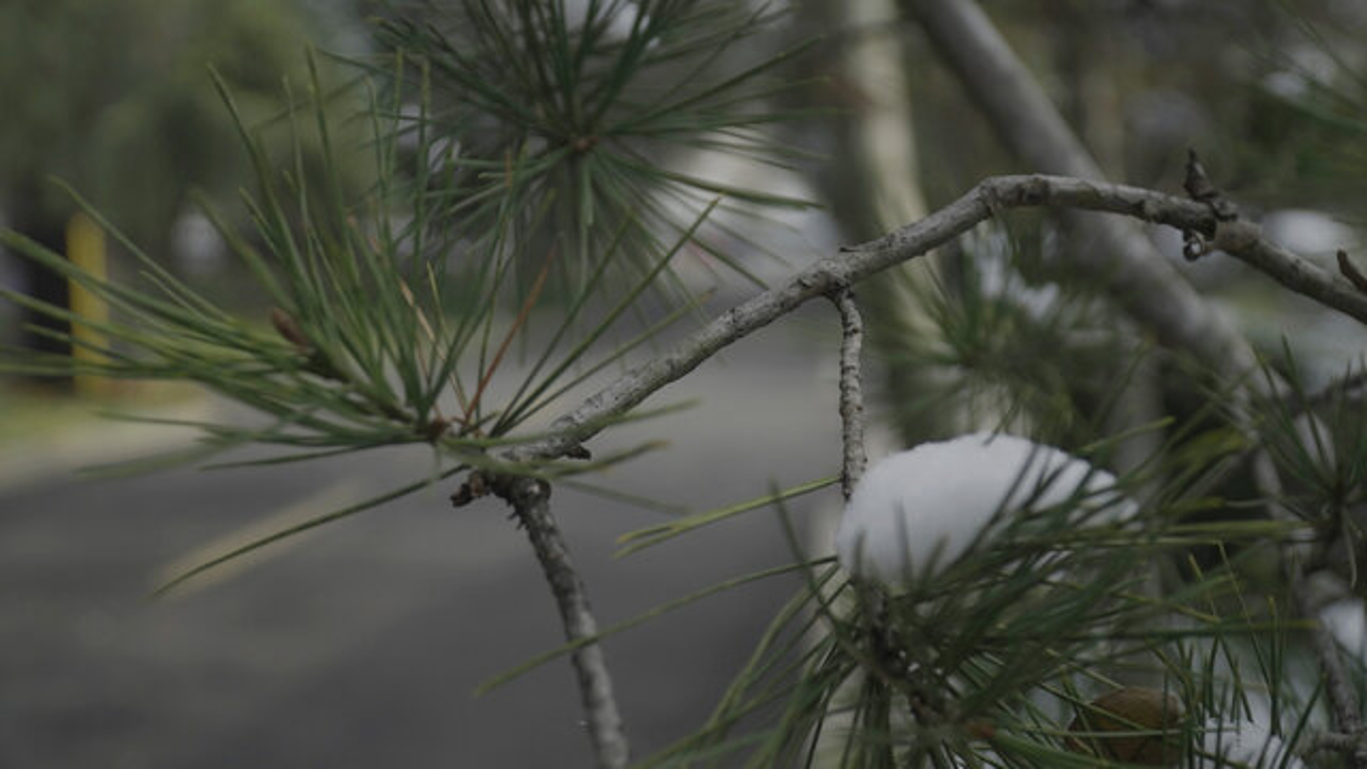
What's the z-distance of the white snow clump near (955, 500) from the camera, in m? 0.43 m
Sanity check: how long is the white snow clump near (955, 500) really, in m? 0.08 m
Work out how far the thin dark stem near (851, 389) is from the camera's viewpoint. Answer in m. 0.46 m
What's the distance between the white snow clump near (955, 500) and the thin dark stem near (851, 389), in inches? 2 in
